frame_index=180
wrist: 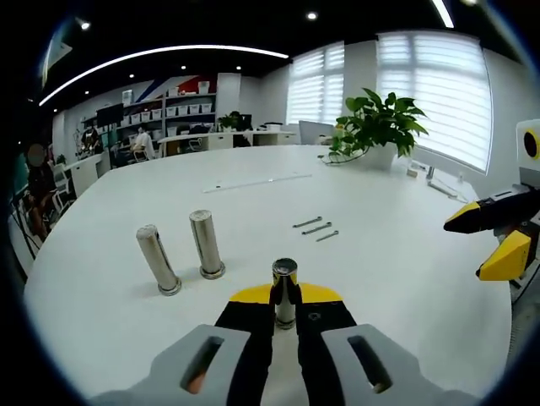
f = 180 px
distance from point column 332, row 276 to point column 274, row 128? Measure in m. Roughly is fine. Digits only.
3.8
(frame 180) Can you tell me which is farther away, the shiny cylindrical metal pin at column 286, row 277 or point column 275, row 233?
point column 275, row 233
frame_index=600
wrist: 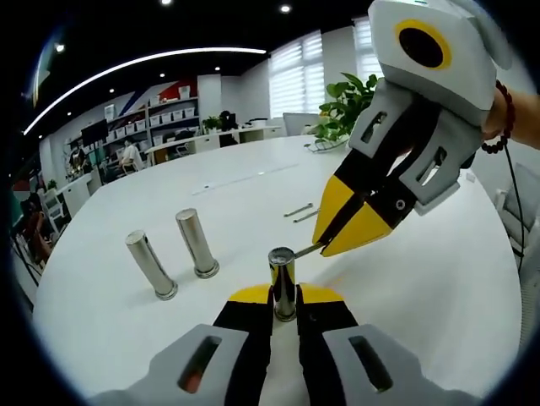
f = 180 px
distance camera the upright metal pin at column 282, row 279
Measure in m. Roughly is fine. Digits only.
0.1
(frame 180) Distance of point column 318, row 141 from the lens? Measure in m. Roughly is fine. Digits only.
1.6
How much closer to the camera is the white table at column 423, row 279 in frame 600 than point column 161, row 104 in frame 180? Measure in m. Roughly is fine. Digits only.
3.3
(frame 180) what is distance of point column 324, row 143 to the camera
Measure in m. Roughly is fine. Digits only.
1.5
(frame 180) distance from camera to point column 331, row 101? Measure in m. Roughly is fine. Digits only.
2.8
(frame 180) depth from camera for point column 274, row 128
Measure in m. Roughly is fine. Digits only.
3.5
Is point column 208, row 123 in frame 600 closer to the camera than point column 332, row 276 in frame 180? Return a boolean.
false
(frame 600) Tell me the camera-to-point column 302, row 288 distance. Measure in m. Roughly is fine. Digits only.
0.1
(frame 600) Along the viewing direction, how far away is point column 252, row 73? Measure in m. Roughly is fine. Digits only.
4.1
